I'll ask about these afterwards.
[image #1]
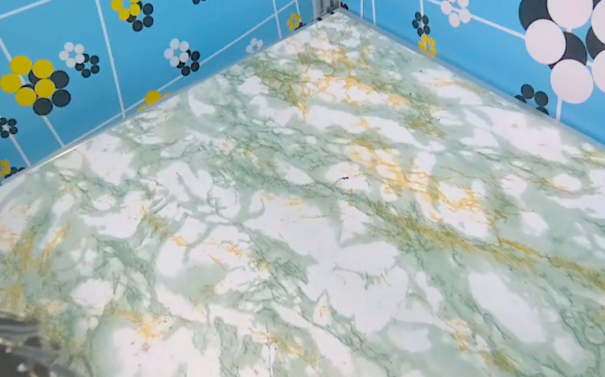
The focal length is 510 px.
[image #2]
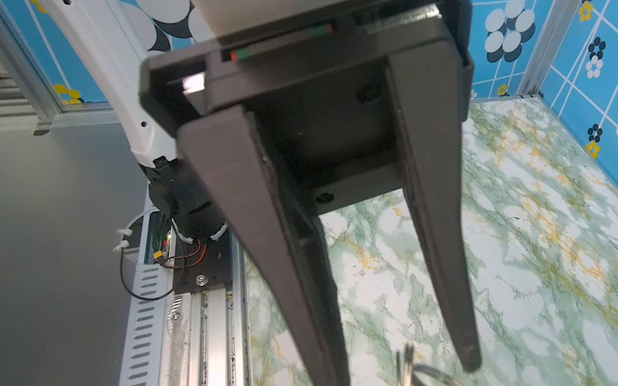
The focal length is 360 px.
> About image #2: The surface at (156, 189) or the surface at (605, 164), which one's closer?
the surface at (156, 189)
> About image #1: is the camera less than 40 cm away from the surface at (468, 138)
no
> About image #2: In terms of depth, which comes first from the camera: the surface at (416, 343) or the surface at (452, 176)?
the surface at (452, 176)
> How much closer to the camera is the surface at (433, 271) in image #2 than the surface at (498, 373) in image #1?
36.1 cm
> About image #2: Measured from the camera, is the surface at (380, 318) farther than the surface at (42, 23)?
no
